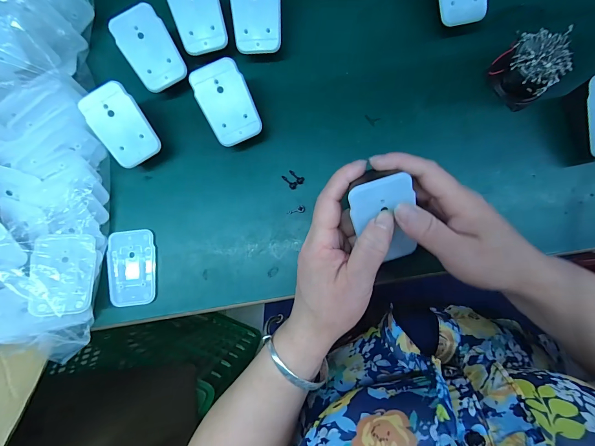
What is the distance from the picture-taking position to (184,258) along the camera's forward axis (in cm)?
30.7

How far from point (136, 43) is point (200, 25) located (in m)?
0.06

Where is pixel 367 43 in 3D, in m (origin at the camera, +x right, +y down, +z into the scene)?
(0.071, -0.180, 0.308)

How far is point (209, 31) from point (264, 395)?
327 mm

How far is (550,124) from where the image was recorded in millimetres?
278

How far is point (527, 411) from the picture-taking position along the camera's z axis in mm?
183

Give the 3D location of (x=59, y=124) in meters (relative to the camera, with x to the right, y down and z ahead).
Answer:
(-0.222, -0.093, 0.306)

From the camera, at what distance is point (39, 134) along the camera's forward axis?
30.4cm

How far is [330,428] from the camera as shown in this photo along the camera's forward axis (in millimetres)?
230

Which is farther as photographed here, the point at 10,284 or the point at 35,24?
the point at 35,24

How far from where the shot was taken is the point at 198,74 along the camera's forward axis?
279 mm

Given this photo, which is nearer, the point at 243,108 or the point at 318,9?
the point at 243,108

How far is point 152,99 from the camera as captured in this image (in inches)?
13.07

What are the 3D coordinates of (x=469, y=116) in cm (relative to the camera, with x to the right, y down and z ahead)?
(16.9, -10.5, 29.7)

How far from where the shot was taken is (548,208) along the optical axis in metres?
0.28

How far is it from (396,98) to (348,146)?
0.224 feet

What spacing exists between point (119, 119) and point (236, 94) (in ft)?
0.35

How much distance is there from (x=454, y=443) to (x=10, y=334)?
0.35m

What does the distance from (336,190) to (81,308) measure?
0.807ft

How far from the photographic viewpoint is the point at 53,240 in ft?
0.95
